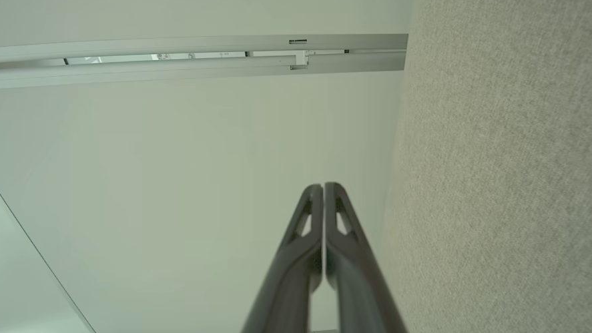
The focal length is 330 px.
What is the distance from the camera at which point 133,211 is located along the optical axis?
86.3 cm

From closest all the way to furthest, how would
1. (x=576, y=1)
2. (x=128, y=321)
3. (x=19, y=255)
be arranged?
(x=576, y=1) → (x=19, y=255) → (x=128, y=321)

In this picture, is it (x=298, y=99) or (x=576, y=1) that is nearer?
(x=576, y=1)

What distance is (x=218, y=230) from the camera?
2.990ft

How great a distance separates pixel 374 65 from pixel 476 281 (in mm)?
545

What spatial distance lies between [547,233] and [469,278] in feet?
0.290

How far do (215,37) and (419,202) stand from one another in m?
0.516

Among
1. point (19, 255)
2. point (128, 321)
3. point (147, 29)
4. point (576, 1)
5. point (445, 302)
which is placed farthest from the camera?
point (128, 321)

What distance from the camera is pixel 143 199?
2.767 ft

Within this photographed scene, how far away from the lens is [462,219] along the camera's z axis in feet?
0.784

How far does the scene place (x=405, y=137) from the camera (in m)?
0.376

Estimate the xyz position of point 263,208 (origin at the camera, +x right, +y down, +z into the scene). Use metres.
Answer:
(-0.084, 0.113, 0.876)

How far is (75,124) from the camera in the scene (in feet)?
2.382

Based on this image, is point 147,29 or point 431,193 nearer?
point 431,193

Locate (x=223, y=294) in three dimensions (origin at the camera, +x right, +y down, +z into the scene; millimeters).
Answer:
(-228, 412, 1064)

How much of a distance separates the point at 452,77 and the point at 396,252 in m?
0.254

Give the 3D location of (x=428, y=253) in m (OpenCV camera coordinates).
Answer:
(0.127, 0.084, 0.309)

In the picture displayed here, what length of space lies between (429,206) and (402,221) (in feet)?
0.298

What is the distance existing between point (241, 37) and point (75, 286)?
0.899 m

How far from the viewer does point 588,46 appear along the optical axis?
131 mm

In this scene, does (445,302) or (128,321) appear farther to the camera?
(128,321)

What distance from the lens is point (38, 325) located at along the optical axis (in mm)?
1099

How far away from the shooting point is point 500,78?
7.49 inches
